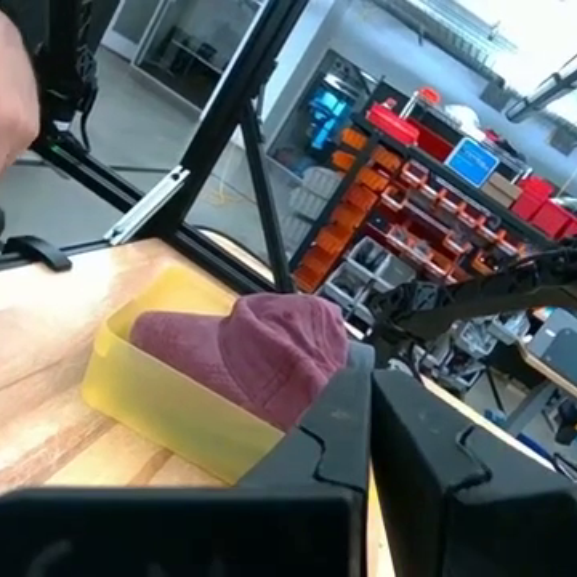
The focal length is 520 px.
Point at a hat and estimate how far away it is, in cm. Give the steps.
Location: (262, 353)
Endpoints: (213, 389), (268, 293)
Apparent size = sqrt((268 - 213)^2 + (389 - 293)^2) = 111 px
Real size: about 7.9 cm
Depth = focal length * real size / apparent size = 520 * 7.9 / 111 = 37.0 cm
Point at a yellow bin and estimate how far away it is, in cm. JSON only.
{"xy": [138, 390], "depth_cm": 37.0}
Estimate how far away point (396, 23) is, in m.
4.144
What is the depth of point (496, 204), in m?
1.969
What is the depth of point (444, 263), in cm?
211.5
